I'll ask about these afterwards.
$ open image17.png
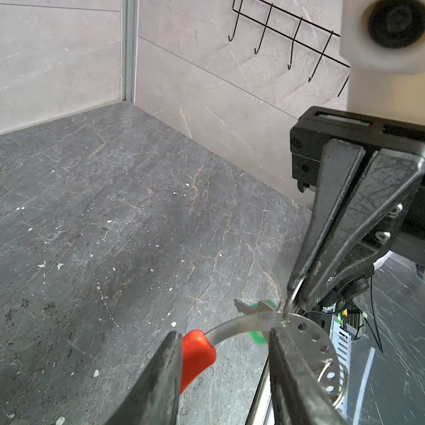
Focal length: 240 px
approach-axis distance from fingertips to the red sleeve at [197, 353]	0.5 cm
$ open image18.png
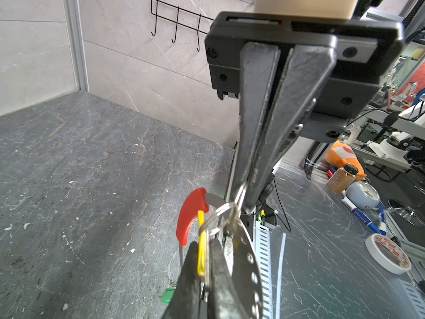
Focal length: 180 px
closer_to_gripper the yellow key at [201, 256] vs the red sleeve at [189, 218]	The yellow key
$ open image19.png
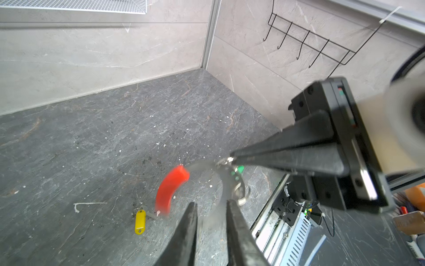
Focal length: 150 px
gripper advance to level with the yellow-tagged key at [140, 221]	16.6 cm
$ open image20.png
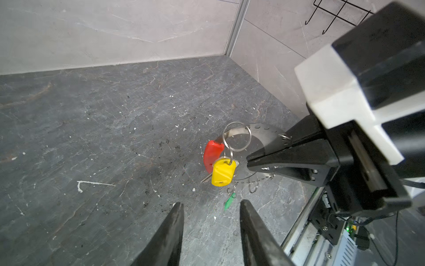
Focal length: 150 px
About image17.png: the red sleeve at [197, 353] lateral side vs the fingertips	Left
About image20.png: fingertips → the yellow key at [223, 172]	5.7 cm
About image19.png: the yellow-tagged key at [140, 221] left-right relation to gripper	Left
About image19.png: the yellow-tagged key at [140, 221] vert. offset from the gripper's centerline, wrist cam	Down by 26.6 cm
